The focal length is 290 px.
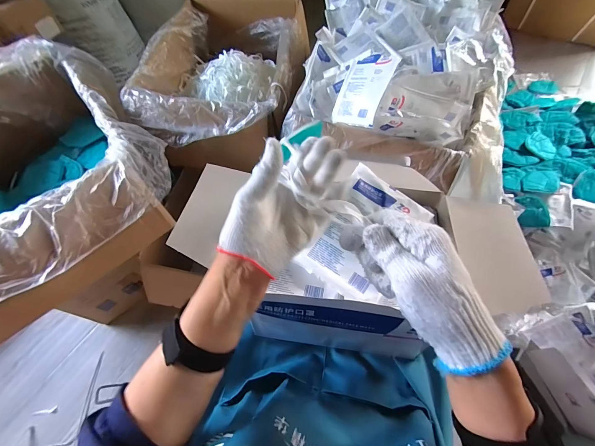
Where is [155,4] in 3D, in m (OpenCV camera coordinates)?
(-0.837, -1.283, 1.716)

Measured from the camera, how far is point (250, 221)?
0.259 metres

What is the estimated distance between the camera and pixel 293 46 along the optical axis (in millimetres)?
885

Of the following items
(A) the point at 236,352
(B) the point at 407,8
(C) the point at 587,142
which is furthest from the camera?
(C) the point at 587,142

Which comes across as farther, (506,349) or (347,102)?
(347,102)

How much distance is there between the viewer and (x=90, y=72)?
0.908m

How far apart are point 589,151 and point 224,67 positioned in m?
1.321

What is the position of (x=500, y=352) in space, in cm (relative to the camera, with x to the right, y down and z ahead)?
(15.3, 9.8, 22.1)

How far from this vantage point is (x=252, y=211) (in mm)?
260

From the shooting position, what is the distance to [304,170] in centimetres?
30.6

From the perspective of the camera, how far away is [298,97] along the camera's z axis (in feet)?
2.390

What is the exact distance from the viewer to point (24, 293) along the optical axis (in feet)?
1.843

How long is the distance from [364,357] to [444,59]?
2.254 feet

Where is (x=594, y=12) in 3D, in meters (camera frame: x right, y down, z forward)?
(1.458, -1.035, 1.433)

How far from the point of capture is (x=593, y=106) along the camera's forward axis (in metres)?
1.139

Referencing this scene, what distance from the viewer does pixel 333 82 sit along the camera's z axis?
716 mm

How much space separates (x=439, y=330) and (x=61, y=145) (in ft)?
3.878

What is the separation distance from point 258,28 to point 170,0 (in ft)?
3.476

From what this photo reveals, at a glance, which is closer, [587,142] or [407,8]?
[407,8]

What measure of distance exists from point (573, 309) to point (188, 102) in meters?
1.299

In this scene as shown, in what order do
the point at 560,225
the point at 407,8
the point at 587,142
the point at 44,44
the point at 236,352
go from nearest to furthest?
the point at 236,352 → the point at 407,8 → the point at 44,44 → the point at 560,225 → the point at 587,142

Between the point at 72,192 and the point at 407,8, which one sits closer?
the point at 72,192

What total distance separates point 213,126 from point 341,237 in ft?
2.083
